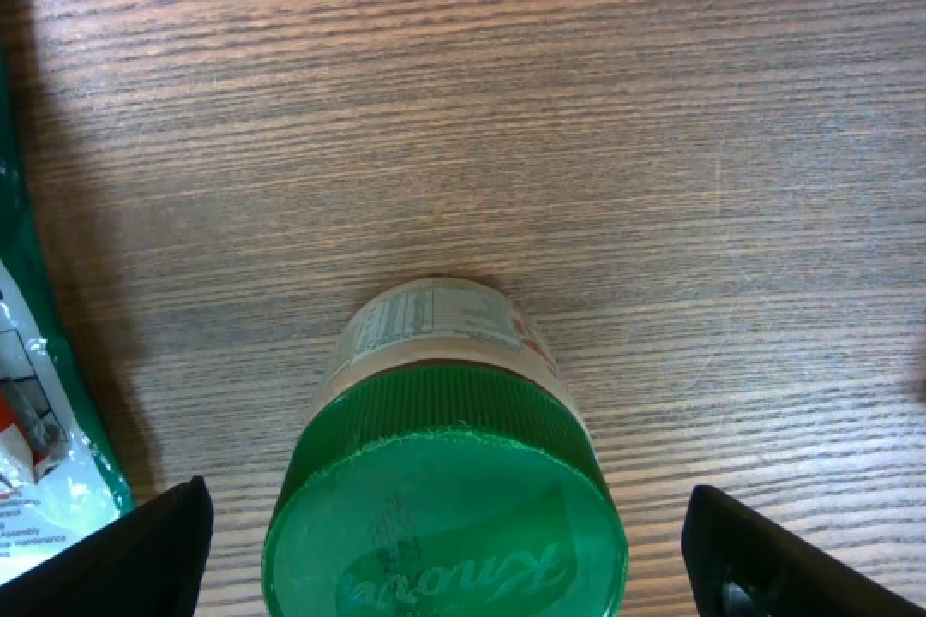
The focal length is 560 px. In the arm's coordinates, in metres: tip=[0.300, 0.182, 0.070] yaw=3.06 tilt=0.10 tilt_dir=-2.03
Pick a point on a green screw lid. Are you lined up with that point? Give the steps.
Green screw lid: at (439, 499)
Where the gripper would land: (445, 511)
Error right in the picture ≈ -0.001 m
Error up in the picture ≈ 0.004 m
Picture right, in the arm's axes = (cos(yaw), sin(yaw)) = (cos(3.06), sin(3.06)) = (-0.997, 0.082)
Picture up, in the arm's axes = (-sin(yaw), cos(yaw)) = (-0.082, -0.997)
Move = error right × picture right + error up × picture up = -0.001 × (-0.997, 0.082) + 0.004 × (-0.082, -0.997) = (0.001, -0.004) m
New position = tip + move = (0.300, 0.182) + (0.001, -0.004) = (0.301, 0.178) m
Length of the move = √(0.001² + (-0.004)²) = 0.004 m
Lined up (within 0.02 m)? 0.004 < 0.02, so yes
